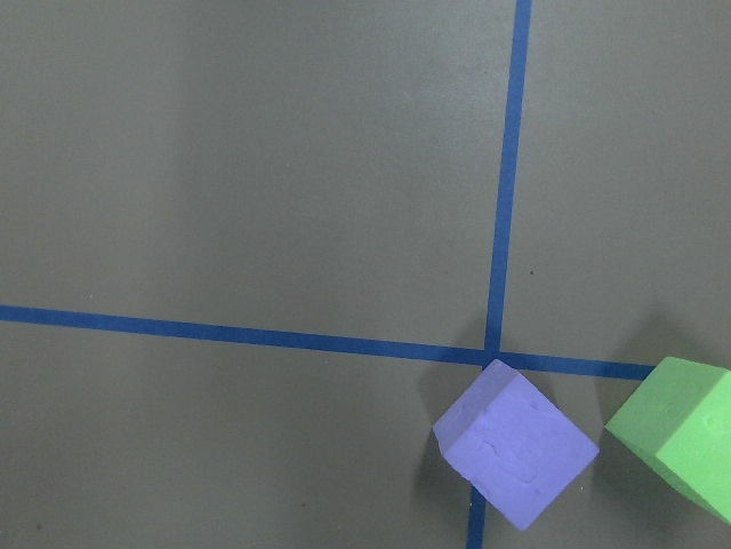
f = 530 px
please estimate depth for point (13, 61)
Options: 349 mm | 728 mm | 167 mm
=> 349 mm
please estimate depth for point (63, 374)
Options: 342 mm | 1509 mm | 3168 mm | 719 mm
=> 342 mm
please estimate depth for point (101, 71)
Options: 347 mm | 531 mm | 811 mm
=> 347 mm
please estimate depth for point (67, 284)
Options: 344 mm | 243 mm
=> 344 mm
